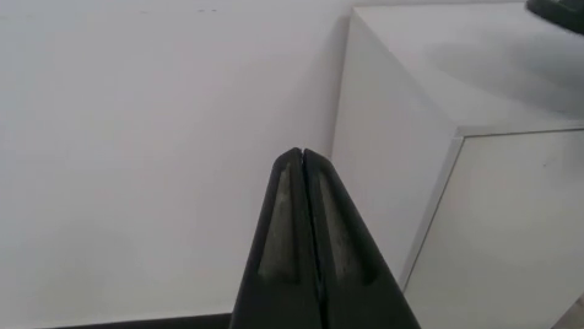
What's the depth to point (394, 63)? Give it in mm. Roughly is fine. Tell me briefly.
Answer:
The photo places point (394, 63) at a depth of 400 mm.
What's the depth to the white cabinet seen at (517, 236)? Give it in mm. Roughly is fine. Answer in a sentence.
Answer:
The photo places the white cabinet seen at (517, 236) at a depth of 409 mm.
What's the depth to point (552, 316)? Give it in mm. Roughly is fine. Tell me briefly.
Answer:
The photo places point (552, 316) at a depth of 535 mm.
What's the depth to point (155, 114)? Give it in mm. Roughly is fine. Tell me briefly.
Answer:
The photo places point (155, 114) at a depth of 541 mm.
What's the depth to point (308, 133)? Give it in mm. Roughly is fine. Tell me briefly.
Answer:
The photo places point (308, 133) at a depth of 608 mm.
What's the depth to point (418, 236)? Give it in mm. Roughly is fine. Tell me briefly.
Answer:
The photo places point (418, 236) at a depth of 380 mm.
